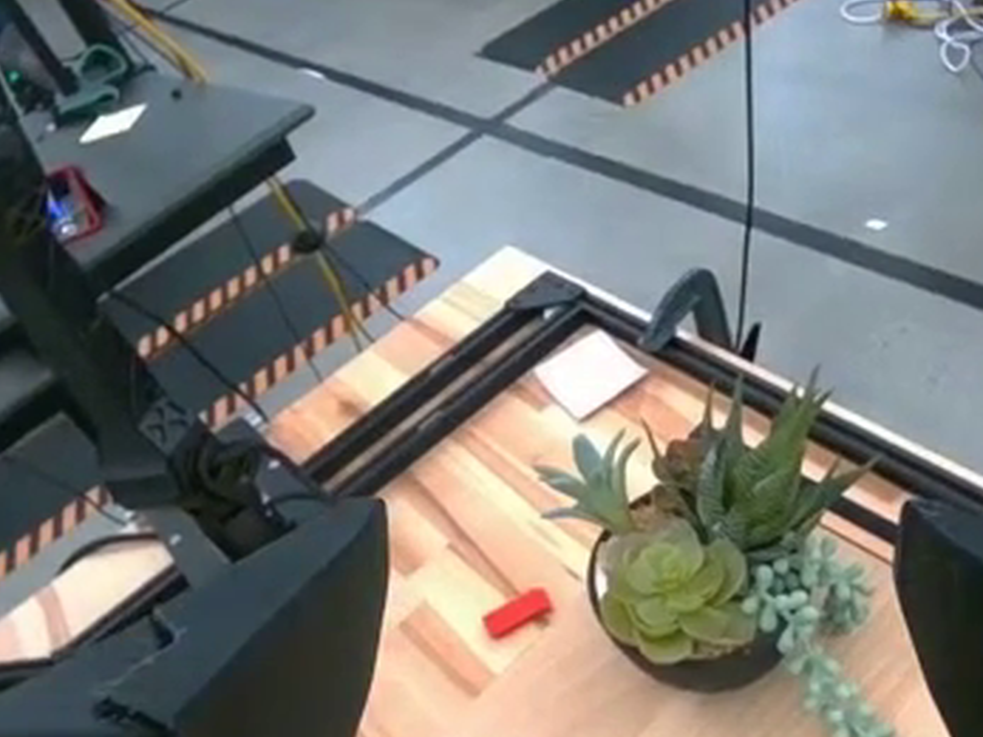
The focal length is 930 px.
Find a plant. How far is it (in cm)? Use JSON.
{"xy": [669, 610], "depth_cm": 38.9}
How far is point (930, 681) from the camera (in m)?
0.099
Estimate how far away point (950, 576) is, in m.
0.094
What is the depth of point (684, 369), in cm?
81.7
